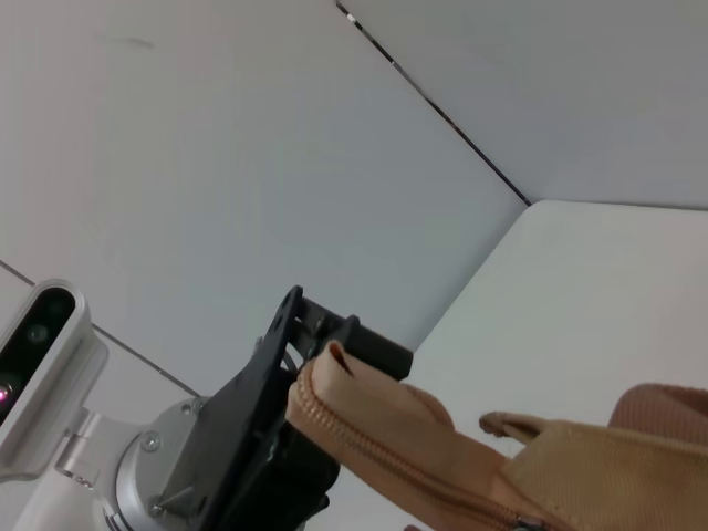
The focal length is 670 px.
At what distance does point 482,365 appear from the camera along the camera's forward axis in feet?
2.159

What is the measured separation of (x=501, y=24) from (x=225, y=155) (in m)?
0.295

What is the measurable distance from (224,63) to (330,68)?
0.364 feet

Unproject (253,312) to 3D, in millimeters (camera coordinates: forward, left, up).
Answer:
(709, 114, -48)

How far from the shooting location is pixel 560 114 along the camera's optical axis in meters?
0.596

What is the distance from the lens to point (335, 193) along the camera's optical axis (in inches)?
28.63

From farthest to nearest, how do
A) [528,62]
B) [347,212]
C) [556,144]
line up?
[347,212] → [556,144] → [528,62]

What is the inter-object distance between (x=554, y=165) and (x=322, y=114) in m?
0.246

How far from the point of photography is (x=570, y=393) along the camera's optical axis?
1.762 feet

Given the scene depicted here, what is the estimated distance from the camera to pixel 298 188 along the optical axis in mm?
711

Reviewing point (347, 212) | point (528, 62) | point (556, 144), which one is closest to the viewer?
point (528, 62)

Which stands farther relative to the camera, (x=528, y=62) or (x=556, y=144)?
(x=556, y=144)

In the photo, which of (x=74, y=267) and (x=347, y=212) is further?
(x=347, y=212)

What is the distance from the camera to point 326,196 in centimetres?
72.4

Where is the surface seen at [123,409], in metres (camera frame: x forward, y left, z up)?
(0.669, 0.236, -0.142)

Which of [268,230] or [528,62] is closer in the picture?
[528,62]

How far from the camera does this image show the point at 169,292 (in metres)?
0.673

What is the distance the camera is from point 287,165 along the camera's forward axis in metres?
0.703

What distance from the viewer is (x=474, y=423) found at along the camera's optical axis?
60.7 cm

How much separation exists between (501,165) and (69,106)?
453mm

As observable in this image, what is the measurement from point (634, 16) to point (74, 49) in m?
0.472

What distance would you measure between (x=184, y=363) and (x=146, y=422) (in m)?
0.067

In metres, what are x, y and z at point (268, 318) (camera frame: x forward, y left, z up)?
(0.715, 0.100, -0.055)
